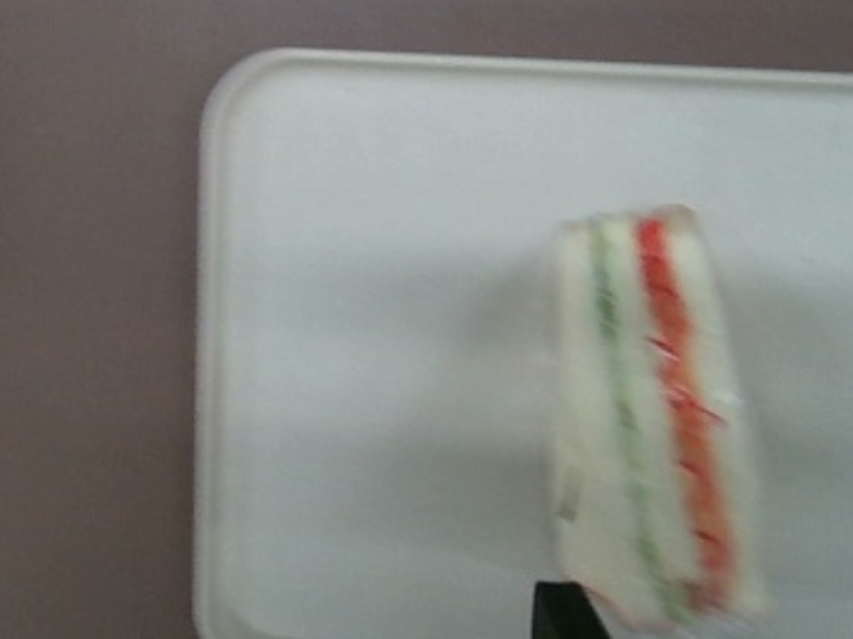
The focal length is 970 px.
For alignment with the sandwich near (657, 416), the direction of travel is right.
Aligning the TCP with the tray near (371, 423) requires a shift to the right.
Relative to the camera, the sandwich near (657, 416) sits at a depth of 0.336 m.
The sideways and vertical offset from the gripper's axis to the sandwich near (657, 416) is 0.128 m right and 0.022 m down.
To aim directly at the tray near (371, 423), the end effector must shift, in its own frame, down.
